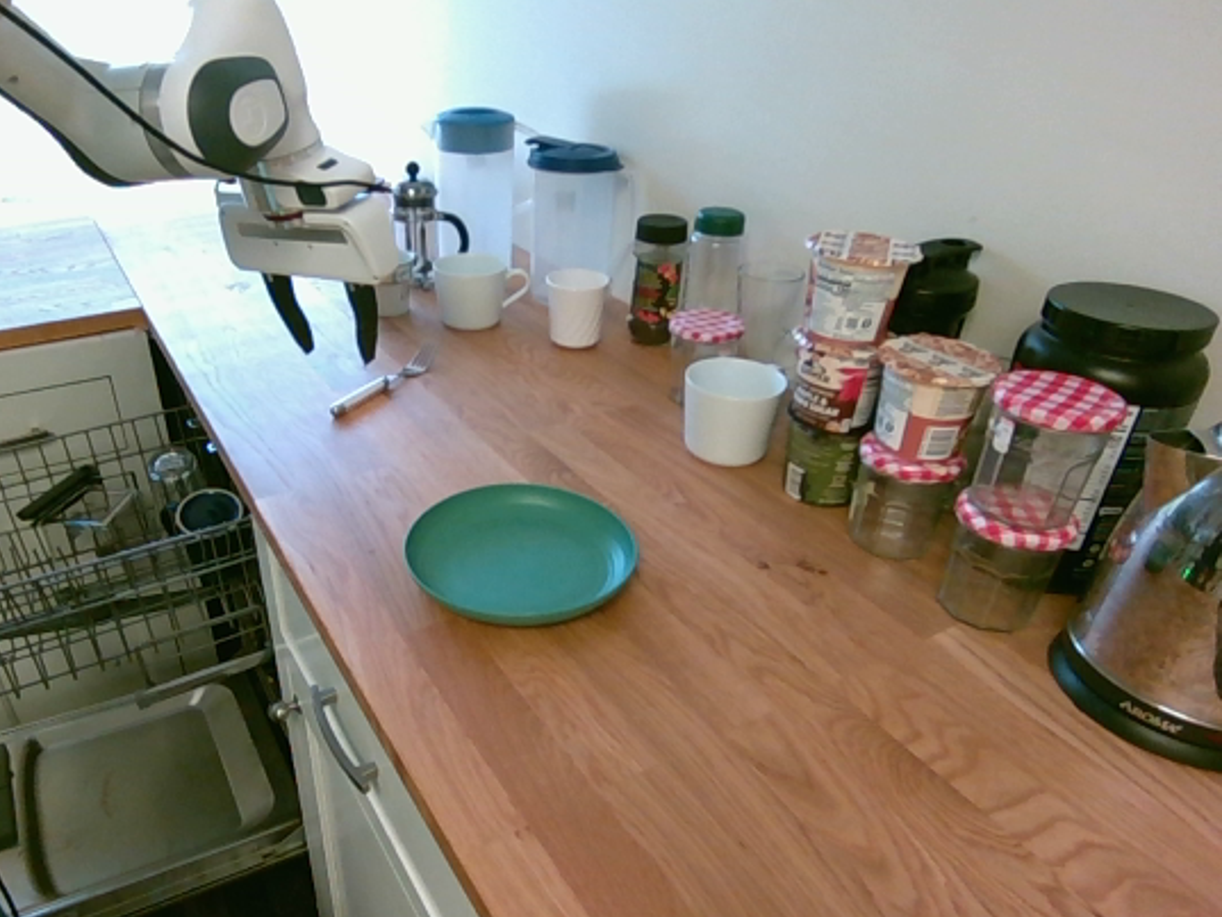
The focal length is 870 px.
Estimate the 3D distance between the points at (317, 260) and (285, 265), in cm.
4.7
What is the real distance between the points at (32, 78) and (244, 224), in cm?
24.3
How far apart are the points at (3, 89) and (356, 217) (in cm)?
28.3
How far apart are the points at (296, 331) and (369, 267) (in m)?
0.164
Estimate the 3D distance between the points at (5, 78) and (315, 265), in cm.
29.3
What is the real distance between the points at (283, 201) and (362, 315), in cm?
13.2
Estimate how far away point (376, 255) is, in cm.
81.4
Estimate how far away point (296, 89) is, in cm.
76.3
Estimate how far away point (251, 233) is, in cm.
87.9
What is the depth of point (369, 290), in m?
0.873
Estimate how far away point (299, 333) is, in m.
0.945
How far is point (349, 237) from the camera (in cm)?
80.9
